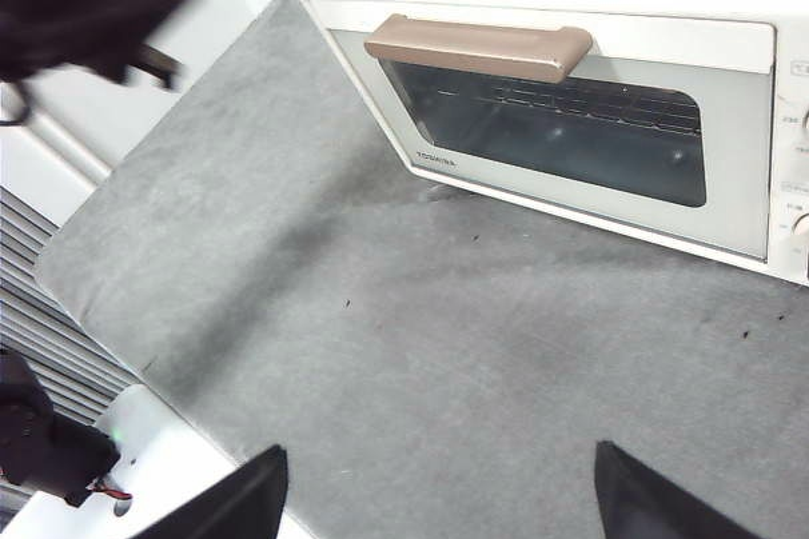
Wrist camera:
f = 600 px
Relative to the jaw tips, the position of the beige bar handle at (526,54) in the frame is higher.
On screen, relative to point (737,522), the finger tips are higher.
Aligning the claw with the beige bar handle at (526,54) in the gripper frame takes 42 mm right and 86 mm up.
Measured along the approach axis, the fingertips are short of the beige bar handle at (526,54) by 215 mm.
